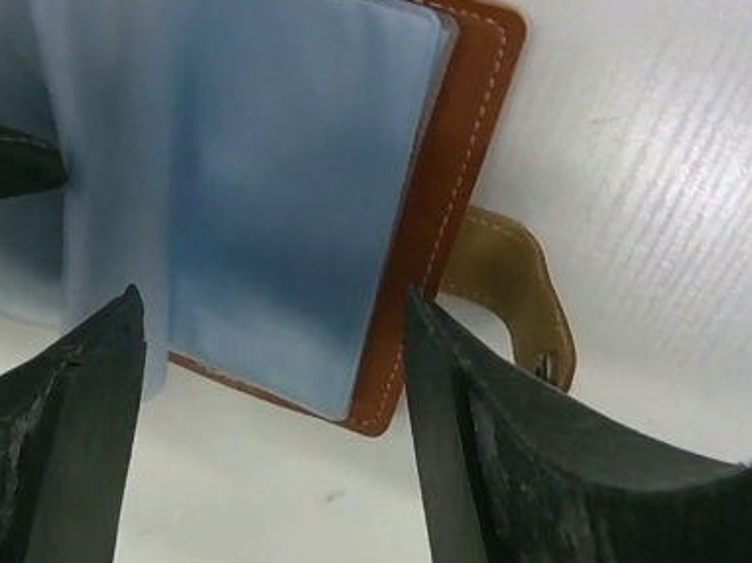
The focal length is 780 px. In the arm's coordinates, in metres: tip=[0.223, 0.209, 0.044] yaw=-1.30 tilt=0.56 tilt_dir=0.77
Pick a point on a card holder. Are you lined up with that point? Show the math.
Card holder: pixel (317, 199)
Where the gripper would land: (299, 275)
Error right in the image ~ 0.004 m
Error up in the image ~ 0.018 m
Image right, in the arm's axes = (cos(yaw), sin(yaw)) = (cos(-1.30), sin(-1.30)) = (0.267, -0.964)
Image up, in the arm's axes = (-sin(yaw), cos(yaw)) = (0.964, 0.267)
Move = error right * image right + error up * image up = 0.004 * (0.267, -0.964) + 0.018 * (0.964, 0.267) = (0.018, 0.001) m
Goal = tip + move = (0.223, 0.209) + (0.018, 0.001) = (0.241, 0.210) m
Length of the move = sqrt(0.018**2 + 0.001**2) = 0.018 m
Lined up (within 0.02 m)? 0.018 < 0.02, so yes
